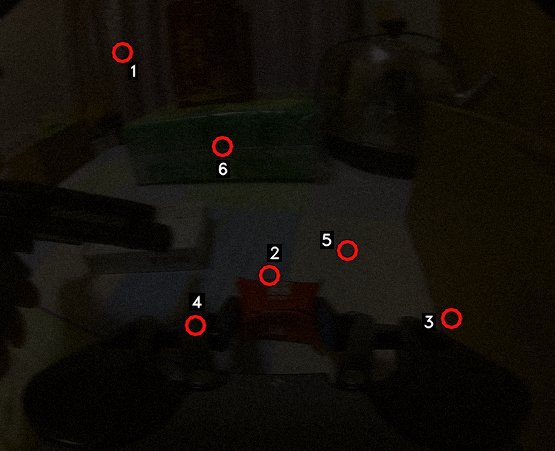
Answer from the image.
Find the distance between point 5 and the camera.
220 millimeters

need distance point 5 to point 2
72 millimeters

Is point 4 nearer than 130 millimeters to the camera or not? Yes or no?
Yes

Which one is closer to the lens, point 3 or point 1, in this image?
Point 3

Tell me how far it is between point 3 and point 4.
151 millimeters

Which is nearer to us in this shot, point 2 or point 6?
Point 2

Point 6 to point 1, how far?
1425 millimeters

